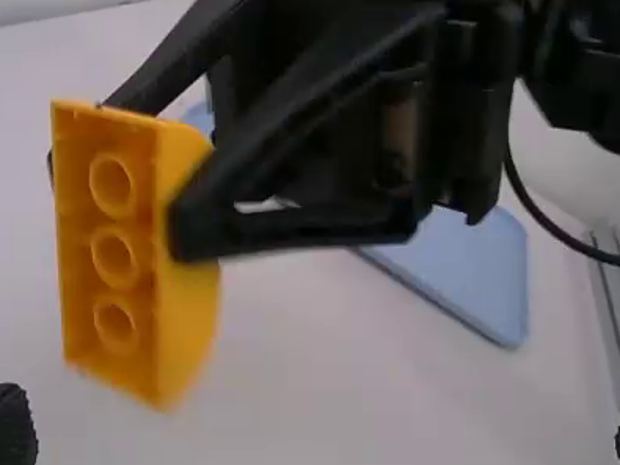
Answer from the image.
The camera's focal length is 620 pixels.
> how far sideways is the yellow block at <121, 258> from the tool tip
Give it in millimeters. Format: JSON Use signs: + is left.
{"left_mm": 42}
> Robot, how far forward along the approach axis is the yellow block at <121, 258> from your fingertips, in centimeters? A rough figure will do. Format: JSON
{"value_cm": 4}
